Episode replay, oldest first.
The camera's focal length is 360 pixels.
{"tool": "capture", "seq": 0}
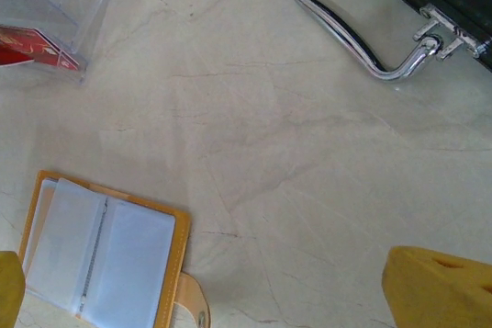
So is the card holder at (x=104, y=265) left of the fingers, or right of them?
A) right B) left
B
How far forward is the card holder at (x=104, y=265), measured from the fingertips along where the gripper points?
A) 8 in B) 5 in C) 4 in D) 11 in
B
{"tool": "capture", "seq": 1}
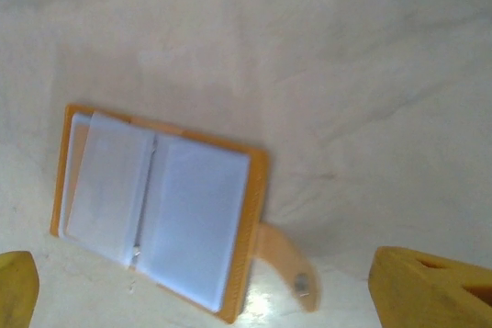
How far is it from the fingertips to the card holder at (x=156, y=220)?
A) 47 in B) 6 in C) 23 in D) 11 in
B
